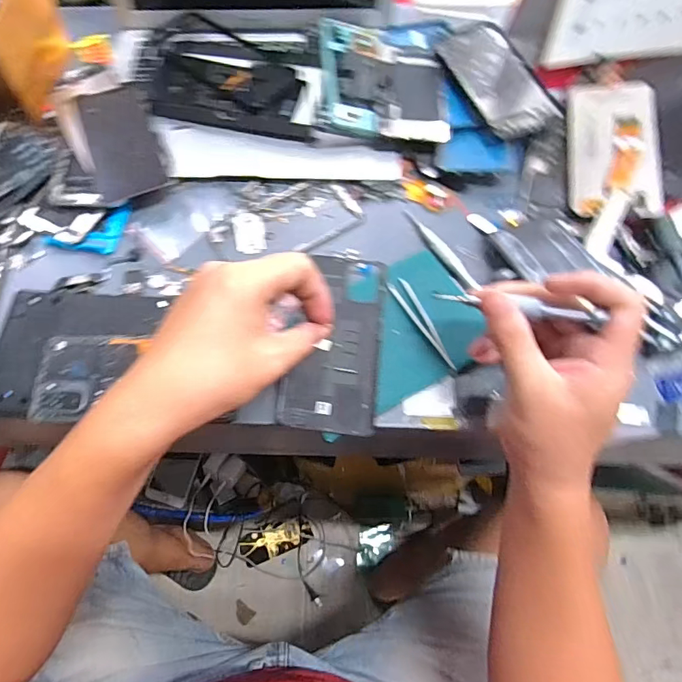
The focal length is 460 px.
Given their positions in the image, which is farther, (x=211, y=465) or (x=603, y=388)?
(x=211, y=465)

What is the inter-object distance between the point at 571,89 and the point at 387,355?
0.373 metres

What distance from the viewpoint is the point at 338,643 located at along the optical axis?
0.530 metres

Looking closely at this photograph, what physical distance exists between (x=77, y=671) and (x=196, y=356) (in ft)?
1.422

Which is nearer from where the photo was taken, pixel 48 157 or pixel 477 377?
pixel 477 377

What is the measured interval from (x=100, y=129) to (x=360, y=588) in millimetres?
927

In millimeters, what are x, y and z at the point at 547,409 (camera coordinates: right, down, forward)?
(126, 43, 300)

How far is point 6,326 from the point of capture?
0.367 meters

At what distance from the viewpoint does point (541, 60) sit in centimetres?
50.3

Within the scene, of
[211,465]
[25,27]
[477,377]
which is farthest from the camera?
[211,465]

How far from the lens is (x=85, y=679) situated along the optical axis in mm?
441

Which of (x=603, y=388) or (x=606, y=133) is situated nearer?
(x=603, y=388)

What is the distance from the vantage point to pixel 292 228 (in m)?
0.441

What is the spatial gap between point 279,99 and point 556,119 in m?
0.278

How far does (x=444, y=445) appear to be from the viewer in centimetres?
91.7

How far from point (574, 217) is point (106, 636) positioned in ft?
2.096

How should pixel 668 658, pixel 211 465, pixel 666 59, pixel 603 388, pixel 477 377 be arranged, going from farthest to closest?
1. pixel 668 658
2. pixel 211 465
3. pixel 666 59
4. pixel 477 377
5. pixel 603 388

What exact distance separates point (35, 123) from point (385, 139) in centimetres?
37.3

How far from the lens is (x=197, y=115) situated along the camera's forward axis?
18.50 inches

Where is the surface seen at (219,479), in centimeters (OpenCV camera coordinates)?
(-21.5, 24.1, 77.0)

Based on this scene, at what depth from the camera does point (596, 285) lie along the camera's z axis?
30.1 centimetres

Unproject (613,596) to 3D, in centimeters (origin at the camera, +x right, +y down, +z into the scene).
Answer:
(55.3, 52.7, 99.9)

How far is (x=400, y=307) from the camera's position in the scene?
1.273 ft
